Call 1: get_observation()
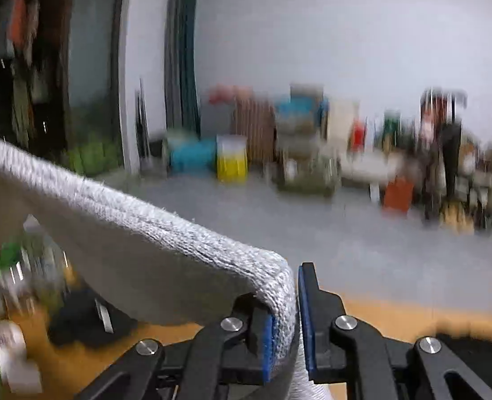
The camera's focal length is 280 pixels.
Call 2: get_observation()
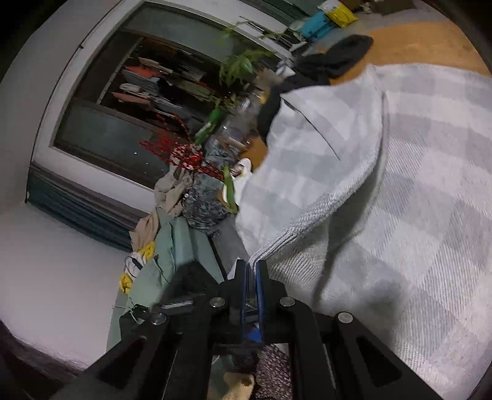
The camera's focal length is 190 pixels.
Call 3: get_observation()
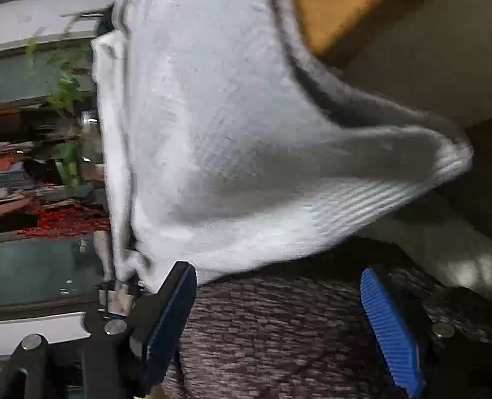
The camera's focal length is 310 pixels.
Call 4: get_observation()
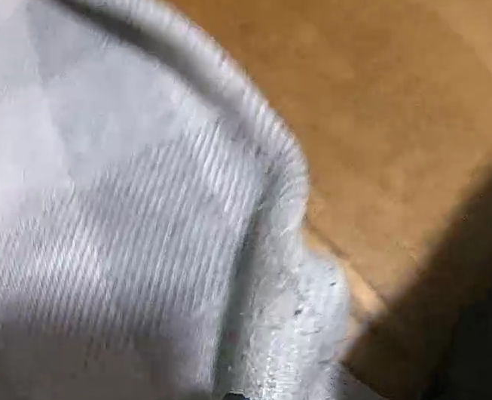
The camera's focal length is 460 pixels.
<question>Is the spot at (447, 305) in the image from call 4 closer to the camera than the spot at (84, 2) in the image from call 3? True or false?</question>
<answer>true</answer>
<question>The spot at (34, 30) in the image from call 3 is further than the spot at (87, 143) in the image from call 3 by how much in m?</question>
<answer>1.11 m</answer>
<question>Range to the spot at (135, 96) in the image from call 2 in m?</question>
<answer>1.82 m</answer>
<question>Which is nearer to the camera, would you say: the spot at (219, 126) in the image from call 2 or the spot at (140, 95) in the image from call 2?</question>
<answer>the spot at (219, 126) in the image from call 2</answer>
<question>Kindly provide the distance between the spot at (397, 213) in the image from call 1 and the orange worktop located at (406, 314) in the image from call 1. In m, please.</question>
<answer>1.62 m</answer>
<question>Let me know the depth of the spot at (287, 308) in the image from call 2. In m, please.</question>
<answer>0.08 m</answer>
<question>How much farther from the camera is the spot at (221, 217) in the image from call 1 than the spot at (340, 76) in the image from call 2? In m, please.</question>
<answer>1.53 m</answer>
